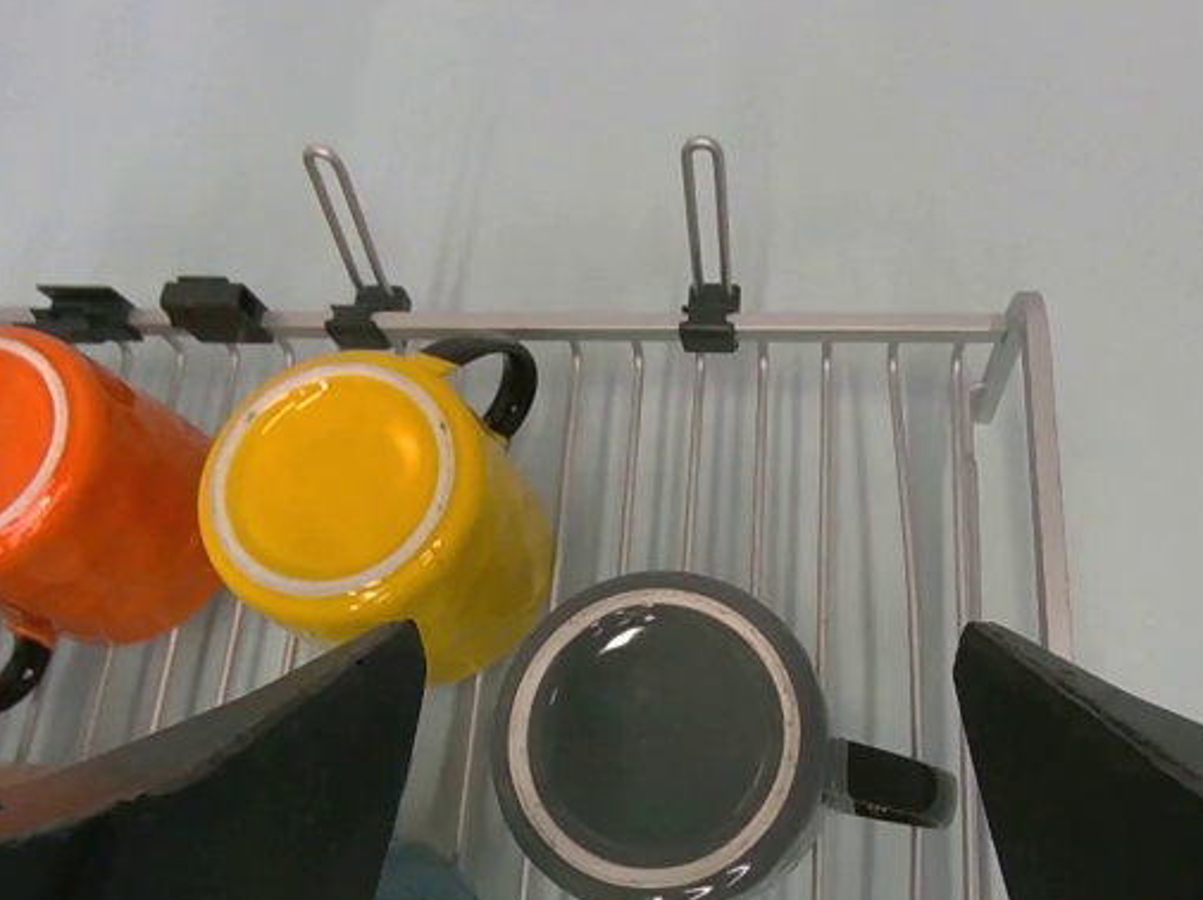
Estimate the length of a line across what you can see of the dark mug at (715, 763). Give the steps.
Real span ≈ 7.9 cm
Edge pixels: (646, 574), (761, 887)
Apparent span = √((761 - 646)² + (887 - 574)²) = 333 px
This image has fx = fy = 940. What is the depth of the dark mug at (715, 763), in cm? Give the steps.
Depth = focal length · real span / apparent span = 940 · 7.9 / 333 = 22.3 cm
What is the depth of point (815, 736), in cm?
22.0
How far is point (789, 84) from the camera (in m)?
0.433
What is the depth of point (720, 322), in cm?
32.3
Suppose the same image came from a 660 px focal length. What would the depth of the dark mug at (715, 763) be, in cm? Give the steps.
Depth = focal length · real span / apparent span = 660 · 7.9 / 333 = 15.7 cm
